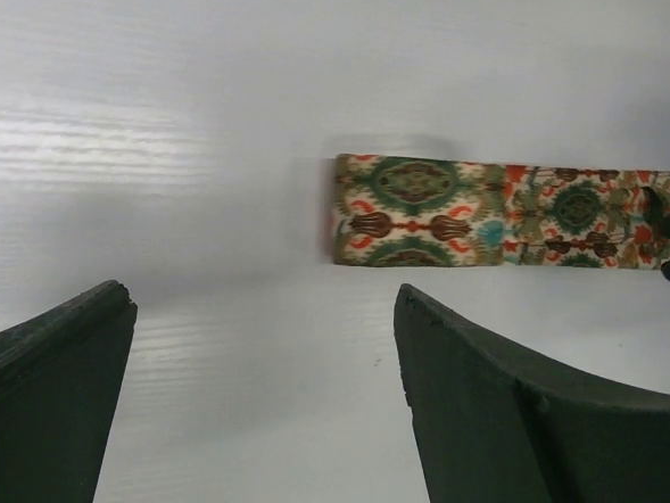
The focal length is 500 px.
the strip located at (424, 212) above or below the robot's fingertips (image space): above
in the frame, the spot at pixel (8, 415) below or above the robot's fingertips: below
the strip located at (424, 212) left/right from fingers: right by 7 centimeters
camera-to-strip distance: 22 centimeters
